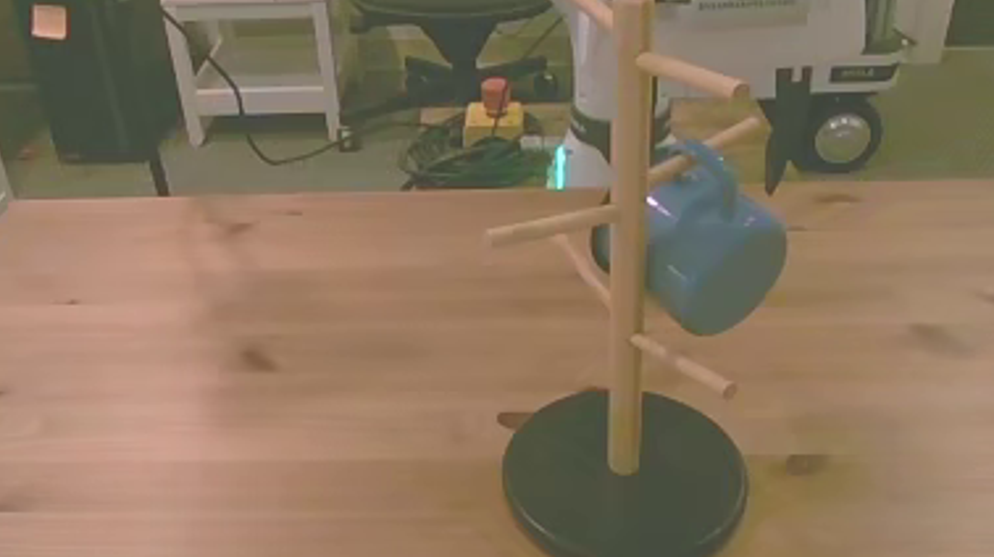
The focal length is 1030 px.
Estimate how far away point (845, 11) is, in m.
0.708
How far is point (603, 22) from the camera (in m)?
0.710
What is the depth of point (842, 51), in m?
0.720
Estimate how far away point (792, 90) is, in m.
0.739
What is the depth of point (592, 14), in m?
0.705
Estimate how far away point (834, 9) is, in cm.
70.8
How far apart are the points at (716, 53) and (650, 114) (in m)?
0.062
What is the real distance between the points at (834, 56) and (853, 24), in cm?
2.4
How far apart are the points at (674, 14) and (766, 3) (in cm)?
6.4
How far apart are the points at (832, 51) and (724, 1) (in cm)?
8.5
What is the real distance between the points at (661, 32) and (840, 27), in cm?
12.4
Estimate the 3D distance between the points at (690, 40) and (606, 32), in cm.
5.9
